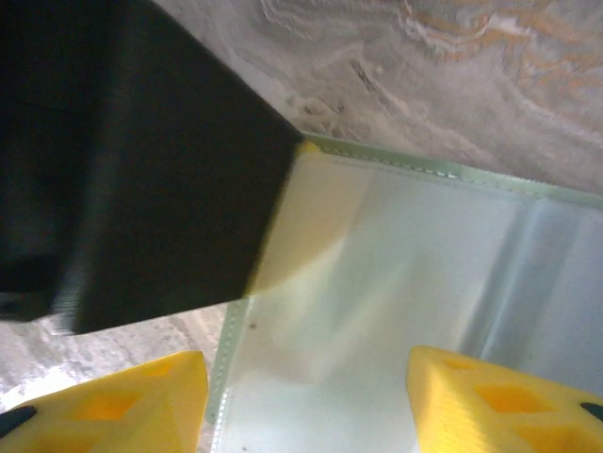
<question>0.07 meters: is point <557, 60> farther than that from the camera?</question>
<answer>Yes</answer>
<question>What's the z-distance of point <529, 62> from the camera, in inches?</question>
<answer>About 3.5 inches from the camera.</answer>
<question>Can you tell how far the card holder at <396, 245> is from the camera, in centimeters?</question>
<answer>Estimated at 10.7 centimeters.</answer>
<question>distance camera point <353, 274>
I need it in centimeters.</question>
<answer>I'd say 11.3 centimeters.</answer>
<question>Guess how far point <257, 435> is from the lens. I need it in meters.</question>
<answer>Approximately 0.134 meters.</answer>
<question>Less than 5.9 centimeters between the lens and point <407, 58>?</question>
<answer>No</answer>
